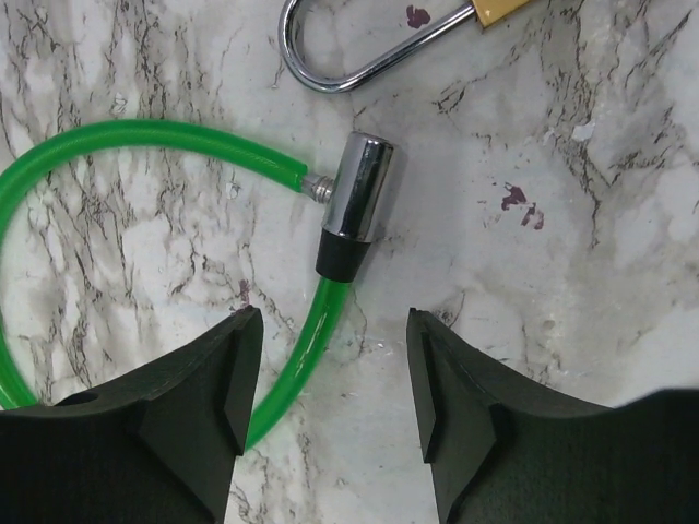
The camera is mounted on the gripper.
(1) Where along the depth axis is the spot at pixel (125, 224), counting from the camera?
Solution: 0.212 metres
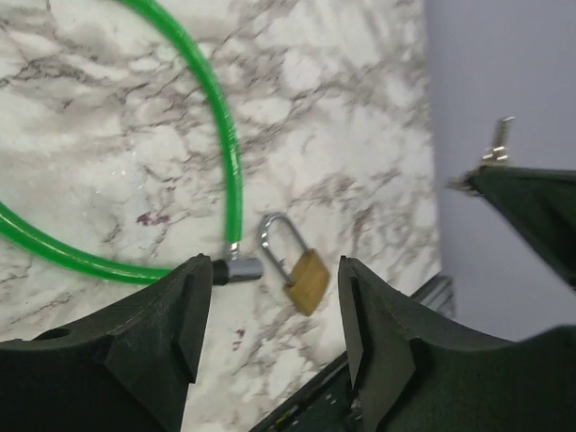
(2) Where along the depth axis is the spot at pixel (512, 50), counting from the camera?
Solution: 0.614 metres
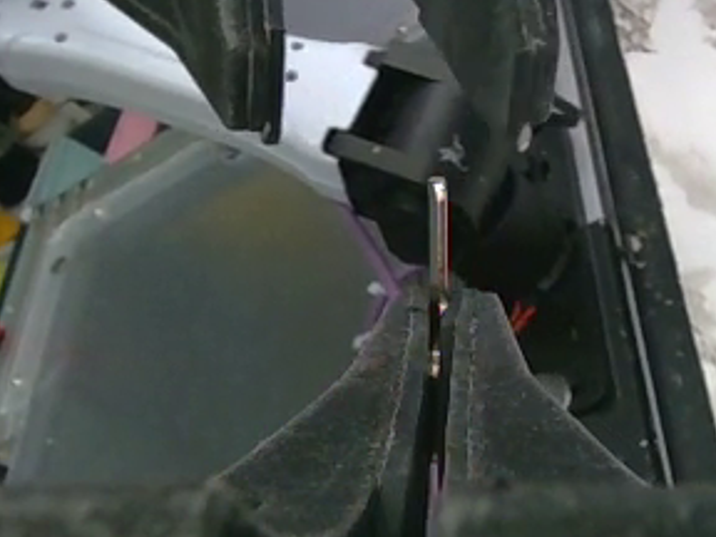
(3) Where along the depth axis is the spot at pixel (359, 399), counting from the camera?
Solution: 0.101 metres
